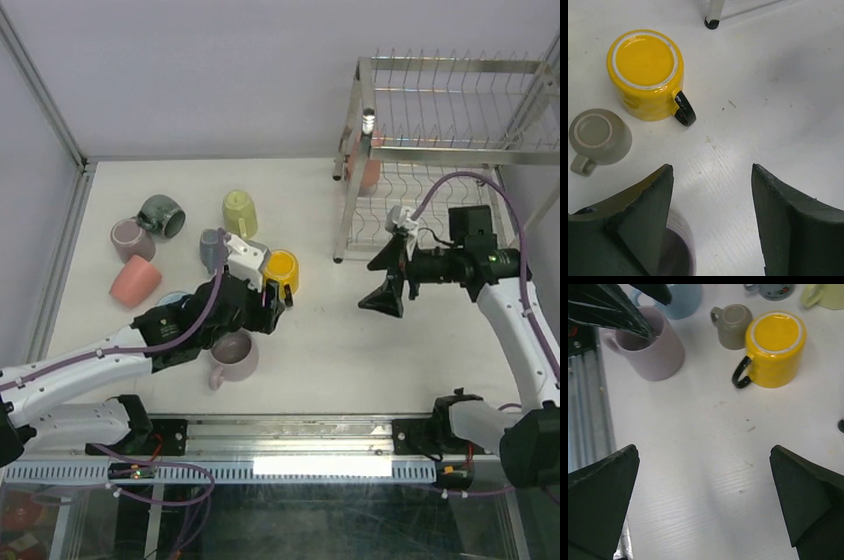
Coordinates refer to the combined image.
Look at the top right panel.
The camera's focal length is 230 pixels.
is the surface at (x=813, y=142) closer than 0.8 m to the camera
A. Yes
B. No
A
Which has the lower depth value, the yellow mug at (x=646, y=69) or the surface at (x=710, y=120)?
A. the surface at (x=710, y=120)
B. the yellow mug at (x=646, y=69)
B
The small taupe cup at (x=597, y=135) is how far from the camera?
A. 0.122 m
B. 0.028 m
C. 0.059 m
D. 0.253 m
D
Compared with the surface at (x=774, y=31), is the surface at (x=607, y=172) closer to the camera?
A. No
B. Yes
B
